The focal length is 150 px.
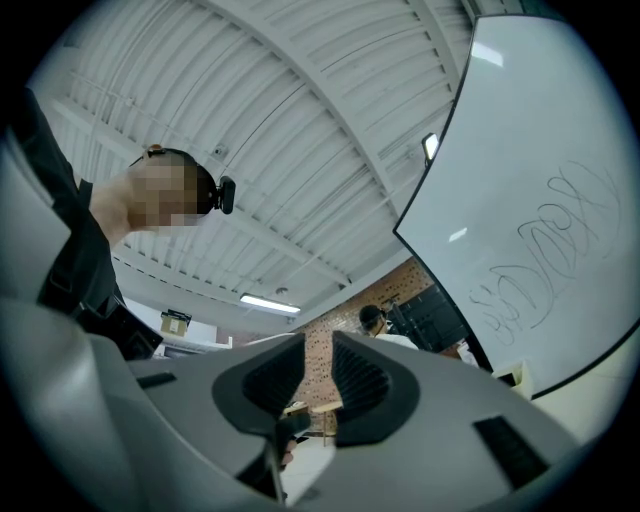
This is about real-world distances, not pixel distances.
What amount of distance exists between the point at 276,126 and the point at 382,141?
1198 mm

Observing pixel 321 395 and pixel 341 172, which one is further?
pixel 321 395

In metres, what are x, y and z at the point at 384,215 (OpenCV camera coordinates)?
(1.089, -0.634, 2.274)

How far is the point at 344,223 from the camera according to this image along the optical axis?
2.202 metres

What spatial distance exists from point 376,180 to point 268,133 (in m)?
1.385

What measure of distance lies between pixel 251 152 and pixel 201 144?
519 mm

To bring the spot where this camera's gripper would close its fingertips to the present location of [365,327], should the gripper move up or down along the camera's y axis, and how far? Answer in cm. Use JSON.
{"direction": "down", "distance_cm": 54.4}

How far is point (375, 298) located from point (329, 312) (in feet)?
3.497

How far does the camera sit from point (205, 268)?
6.898ft

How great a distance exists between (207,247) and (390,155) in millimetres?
2741

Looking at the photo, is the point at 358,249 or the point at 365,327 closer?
the point at 365,327

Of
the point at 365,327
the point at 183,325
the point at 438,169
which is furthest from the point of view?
the point at 183,325

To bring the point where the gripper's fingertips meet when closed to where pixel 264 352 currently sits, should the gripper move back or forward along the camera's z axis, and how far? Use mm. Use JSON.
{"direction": "back", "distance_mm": 31}

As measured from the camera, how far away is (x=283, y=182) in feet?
5.167

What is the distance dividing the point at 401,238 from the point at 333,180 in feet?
4.303

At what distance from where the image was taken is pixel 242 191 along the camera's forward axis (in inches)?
59.89

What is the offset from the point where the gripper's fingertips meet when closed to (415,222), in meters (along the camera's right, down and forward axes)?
(0.450, -0.198, 0.494)

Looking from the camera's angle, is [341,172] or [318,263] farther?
[318,263]

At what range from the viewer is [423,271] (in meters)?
2.273

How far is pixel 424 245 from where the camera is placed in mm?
560

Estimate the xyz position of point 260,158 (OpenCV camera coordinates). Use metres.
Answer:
(-0.575, -0.982, 1.333)

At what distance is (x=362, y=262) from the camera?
3.035 m

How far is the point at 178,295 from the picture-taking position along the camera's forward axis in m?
2.050

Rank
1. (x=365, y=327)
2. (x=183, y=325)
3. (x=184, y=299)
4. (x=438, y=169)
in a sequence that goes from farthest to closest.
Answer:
(x=184, y=299)
(x=183, y=325)
(x=365, y=327)
(x=438, y=169)

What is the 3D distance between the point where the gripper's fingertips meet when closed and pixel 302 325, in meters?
3.757

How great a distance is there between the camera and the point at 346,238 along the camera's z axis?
243.7 centimetres

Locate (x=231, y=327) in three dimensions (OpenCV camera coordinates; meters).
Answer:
(-1.721, 1.467, 2.631)
